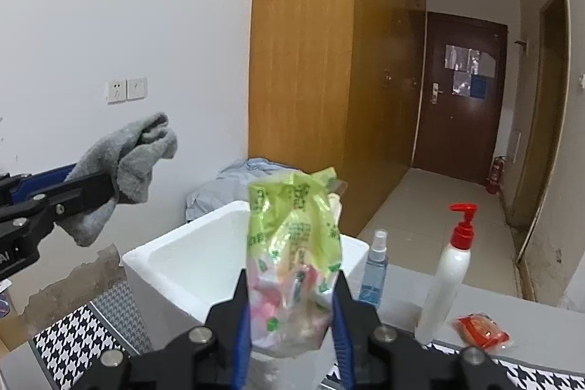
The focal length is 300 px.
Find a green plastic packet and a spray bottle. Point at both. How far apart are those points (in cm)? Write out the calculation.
Green plastic packet: pixel (295, 252), depth ≈ 10.7 cm
Spray bottle: pixel (455, 259), depth ≈ 30.4 cm
Offset across the image ≈ 19.4 cm
Depth offset = 30.4 - 10.7 = 19.7 cm
Distance = √(offset across the image² + depth offset²) = √(19.4² + 19.7²) = 27.6 cm
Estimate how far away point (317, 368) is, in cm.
26.2
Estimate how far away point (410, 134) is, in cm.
307.6
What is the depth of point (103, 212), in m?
0.145
